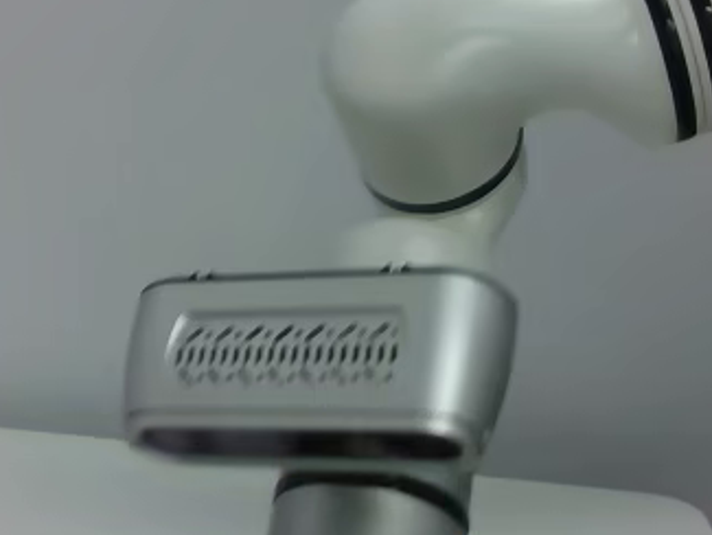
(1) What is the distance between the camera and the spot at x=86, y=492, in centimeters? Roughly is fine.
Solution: 76 cm.
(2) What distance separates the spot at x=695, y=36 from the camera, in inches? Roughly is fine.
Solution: It's 19 in away.
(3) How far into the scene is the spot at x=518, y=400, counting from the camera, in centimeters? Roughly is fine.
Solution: That's 89 cm.
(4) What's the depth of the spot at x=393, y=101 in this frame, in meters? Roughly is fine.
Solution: Estimated at 0.47 m.
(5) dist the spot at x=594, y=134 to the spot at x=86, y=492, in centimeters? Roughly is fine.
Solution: They're about 38 cm apart.
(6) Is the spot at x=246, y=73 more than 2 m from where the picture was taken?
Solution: no
